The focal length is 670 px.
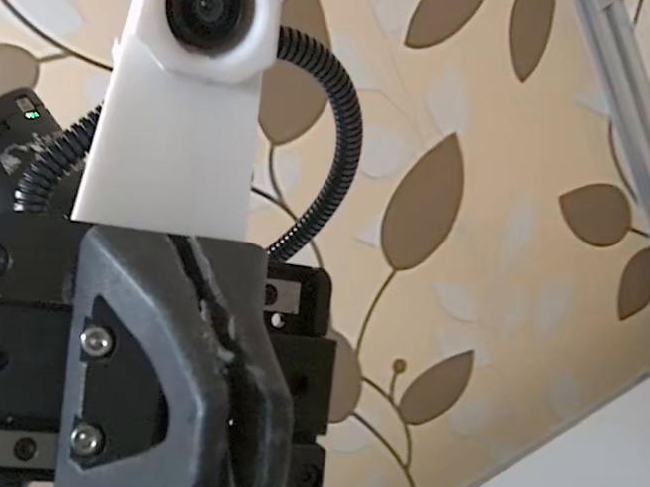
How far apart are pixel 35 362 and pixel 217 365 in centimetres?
7.8

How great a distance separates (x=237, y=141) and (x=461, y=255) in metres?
0.648

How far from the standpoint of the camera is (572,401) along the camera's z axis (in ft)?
2.840

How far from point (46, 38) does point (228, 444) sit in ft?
2.116

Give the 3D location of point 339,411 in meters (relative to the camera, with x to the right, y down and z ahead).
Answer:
(0.014, 0.187, 0.783)

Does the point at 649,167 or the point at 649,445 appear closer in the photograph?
the point at 649,445

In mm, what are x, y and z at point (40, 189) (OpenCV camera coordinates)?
(-92, -16, 207)

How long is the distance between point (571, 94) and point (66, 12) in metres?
0.559

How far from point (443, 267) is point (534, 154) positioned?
15.9cm

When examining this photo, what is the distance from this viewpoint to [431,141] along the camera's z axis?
77.7 cm

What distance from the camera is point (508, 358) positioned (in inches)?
32.86

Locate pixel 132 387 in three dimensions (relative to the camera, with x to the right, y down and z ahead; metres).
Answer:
(-0.045, 0.032, 0.150)

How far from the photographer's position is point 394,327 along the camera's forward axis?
790mm

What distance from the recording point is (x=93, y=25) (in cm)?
66.1

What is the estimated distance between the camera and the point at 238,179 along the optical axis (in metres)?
0.182

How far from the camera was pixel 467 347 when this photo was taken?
81.8 cm

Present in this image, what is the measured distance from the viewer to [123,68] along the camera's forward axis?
17.1 centimetres

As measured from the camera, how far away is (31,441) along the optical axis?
0.553 ft

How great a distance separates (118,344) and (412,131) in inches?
25.54
